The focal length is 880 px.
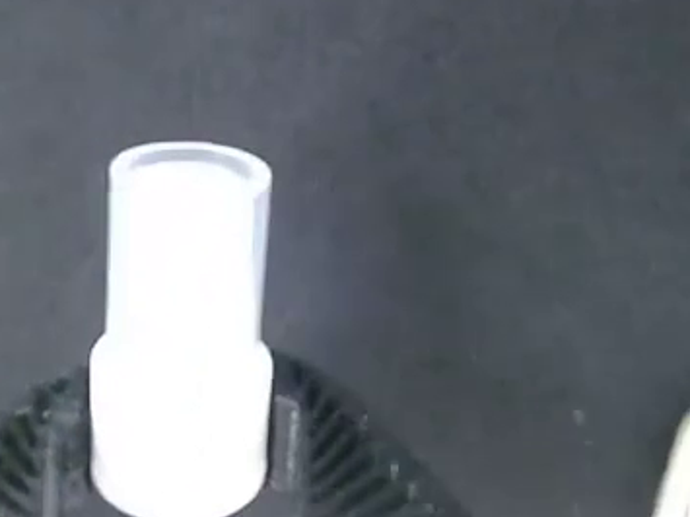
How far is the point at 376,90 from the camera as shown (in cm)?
16.1

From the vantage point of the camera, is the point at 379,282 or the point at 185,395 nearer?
the point at 185,395

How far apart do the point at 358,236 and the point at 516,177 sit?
3.1 cm

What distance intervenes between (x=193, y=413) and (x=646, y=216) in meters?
0.104

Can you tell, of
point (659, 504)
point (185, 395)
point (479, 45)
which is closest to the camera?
point (185, 395)

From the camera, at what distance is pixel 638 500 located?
8.21 inches

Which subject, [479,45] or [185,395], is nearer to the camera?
[185,395]

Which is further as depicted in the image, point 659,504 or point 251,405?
point 659,504

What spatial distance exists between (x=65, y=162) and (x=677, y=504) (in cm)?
15.1

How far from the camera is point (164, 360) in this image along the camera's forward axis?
4.47 inches

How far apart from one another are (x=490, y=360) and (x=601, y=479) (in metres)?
0.042

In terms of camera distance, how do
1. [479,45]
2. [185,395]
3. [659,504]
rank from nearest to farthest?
[185,395], [479,45], [659,504]

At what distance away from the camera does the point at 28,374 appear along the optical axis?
0.179m

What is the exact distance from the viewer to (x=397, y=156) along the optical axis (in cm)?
16.7

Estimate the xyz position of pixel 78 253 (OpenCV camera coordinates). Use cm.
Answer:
(-5.2, -0.1, 16.9)

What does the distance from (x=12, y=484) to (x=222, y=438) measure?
30 millimetres

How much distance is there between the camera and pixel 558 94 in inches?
6.52

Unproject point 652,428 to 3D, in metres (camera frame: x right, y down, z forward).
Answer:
(0.066, 0.037, 0.201)

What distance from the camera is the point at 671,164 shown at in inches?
6.86

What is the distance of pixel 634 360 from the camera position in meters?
0.193

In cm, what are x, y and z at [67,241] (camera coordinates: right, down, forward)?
(-5.4, -0.3, 16.7)

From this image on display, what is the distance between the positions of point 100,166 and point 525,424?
107mm

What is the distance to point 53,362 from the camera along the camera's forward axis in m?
0.178
